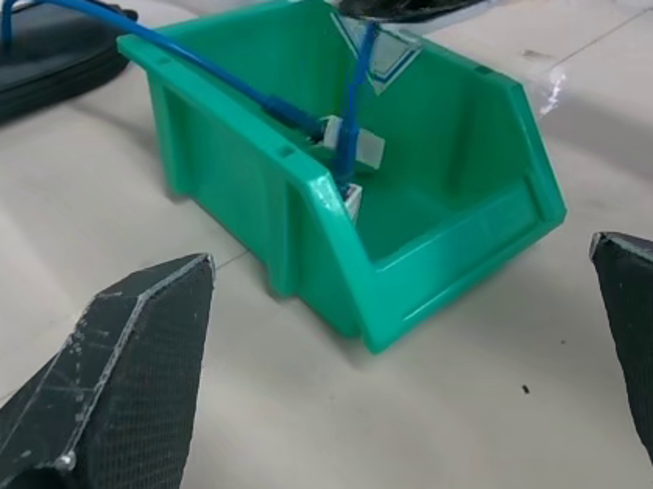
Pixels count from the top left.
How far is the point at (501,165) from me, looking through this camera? Its depth is about 26.5cm.
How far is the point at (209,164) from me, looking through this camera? Its depth is about 27.8cm.
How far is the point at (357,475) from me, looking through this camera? Its depth is about 20.0cm.
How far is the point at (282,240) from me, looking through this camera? Its depth is about 23.5cm.
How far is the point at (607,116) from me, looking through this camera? Its depth is about 40.9cm.
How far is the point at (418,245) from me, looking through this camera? Its depth is about 22.7cm.
